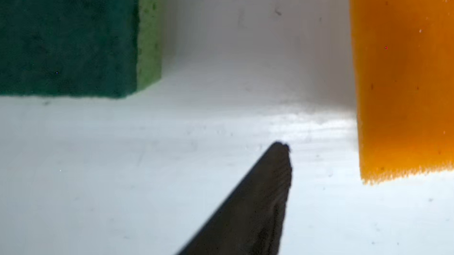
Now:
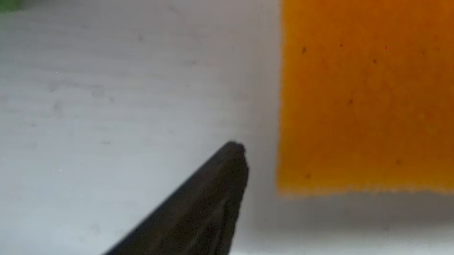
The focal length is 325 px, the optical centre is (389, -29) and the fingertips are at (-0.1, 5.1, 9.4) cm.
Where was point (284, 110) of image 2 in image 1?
[362, 127]
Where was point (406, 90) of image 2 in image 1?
[440, 105]
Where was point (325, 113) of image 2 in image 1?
[389, 126]
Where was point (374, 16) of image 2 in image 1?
[414, 59]
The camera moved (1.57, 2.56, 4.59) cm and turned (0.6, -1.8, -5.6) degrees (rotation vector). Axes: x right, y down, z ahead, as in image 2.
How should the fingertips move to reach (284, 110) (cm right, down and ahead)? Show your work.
In image 1: (362, 127)
Lens distortion: small
With the camera's turn undone = (362, 127) rotated by (-0.6, 1.8, 5.6) degrees = (357, 128)
Shift in x = 357 - 284 = 73 px
Pixels from centre = 357 - 389 = -32 px
Depth = (focal length * move right - pixels from centre * move ahead) / shift = (325 * 1.57 - (-32) * 4.59) / 73 = (510.25 - (-146.88)) / 73 = 657.13 / 73 = 9.0 cm
Right of the camera ≈ -2.9 cm
Down from the camera ≈ 3.6 cm
Offset = (right, down, depth) - fingertips = (-2.9, 3.6, 9.0) - (-0.1, 5.1, 9.4) = (-2.8, -1.5, -0.4) cm
Is that point where the fingertips would close? maybe
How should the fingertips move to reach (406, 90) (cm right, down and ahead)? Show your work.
In image 1: (440, 105)
Lens distortion: small
With the camera's turn undone = (440, 105) rotated by (-0.6, 1.8, 5.6) degrees = (437, 115)
Shift in x = 437 - 406 = 31 px
Pixels from centre = 437 - 389 = 48 px
Depth = (focal length * move right - pixels from centre * move ahead) / shift = (325 * 1.57 - 48 * 4.59) / 31 = (510.25 - 220.32) / 31 = 289.93 / 31 = 9.4 cm
Right of the camera ≈ 0.5 cm
Down from the camera ≈ 3.2 cm
Offset = (right, down, depth) - fingertips = (0.5, 3.2, 9.4) - (-0.1, 5.1, 9.4) = (0.6, -1.9, 0.0) cm
Is that point where the fingertips would close? maybe
